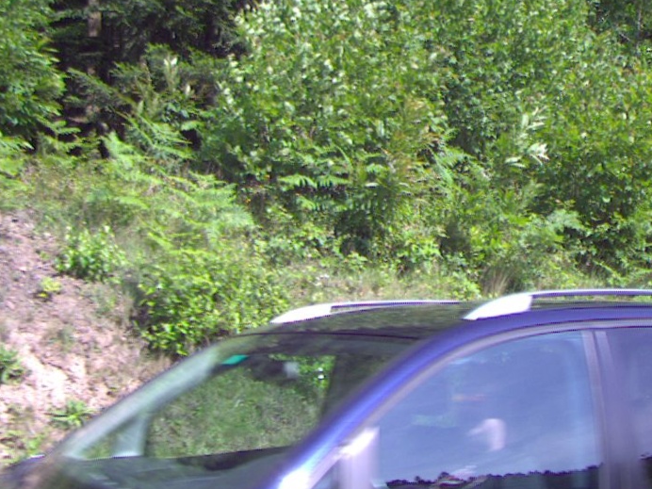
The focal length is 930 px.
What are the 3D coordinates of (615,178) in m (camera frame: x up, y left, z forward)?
(0.73, -3.39, 11.07)

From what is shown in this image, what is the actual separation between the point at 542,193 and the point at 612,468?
9.32 meters

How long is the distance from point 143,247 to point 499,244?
4.14m

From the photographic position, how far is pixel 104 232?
8.10m

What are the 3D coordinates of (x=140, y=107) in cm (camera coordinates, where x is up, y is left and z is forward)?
(141, 201, 1020)

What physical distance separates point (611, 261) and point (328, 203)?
12.4ft

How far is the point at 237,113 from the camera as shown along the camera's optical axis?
9.77m

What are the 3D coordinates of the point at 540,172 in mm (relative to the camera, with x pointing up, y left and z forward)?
(812, -2582, 11356)

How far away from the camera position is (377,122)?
32.1 ft

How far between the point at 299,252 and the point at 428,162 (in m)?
2.55

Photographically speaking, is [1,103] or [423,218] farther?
[1,103]

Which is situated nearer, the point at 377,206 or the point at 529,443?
the point at 529,443

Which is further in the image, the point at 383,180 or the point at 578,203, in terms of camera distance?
the point at 578,203

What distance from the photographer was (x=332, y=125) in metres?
9.81

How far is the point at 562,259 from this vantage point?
1074 centimetres

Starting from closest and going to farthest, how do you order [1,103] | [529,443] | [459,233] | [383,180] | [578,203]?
[529,443], [383,180], [459,233], [578,203], [1,103]

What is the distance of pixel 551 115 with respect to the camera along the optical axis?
10.6 meters

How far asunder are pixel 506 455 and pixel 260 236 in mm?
5081

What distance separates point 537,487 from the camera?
2503mm

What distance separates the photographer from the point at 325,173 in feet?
30.0

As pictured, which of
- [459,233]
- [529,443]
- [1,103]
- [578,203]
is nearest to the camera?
[529,443]

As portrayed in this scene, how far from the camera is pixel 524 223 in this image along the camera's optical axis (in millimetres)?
11048

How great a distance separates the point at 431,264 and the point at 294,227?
1.55 m
